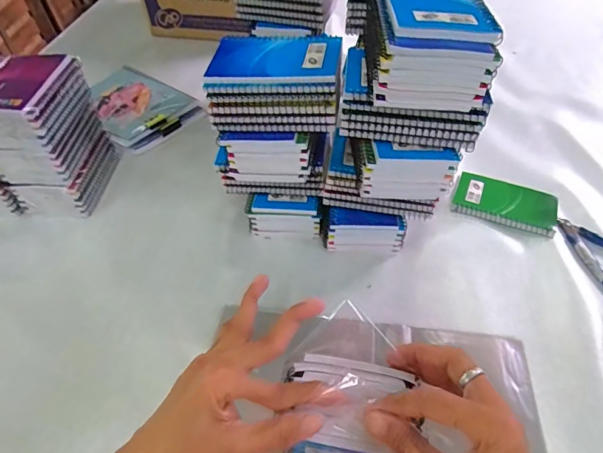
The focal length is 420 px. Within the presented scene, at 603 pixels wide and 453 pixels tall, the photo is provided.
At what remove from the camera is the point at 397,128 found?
401 millimetres

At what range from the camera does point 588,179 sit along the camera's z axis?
614mm

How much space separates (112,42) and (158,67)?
139mm

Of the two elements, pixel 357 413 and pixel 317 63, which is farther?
pixel 317 63

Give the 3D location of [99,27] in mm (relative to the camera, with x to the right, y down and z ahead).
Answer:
(-519, -511, 1081)

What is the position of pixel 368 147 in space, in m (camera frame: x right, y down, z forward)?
(0.067, -0.079, 0.422)

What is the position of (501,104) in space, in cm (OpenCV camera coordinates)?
(34.2, -20.9, 72.1)

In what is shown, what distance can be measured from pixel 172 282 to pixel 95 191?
0.22 meters

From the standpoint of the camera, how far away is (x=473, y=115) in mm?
375

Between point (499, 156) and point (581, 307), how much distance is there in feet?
0.90

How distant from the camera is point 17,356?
0.48m

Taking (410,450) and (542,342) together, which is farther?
(542,342)

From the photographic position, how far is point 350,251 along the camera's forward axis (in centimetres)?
53.9

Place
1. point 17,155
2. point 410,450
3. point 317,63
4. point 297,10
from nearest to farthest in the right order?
1. point 410,450
2. point 317,63
3. point 17,155
4. point 297,10

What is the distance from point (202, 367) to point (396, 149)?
0.900 feet

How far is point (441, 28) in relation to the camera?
33.3 cm

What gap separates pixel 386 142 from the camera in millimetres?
419

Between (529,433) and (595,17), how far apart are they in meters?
0.98

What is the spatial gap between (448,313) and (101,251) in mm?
436

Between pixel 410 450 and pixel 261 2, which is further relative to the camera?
pixel 261 2

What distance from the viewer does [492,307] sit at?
481 mm

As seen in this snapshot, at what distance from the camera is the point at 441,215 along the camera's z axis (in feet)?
1.88

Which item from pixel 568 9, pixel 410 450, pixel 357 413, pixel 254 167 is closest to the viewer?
pixel 410 450
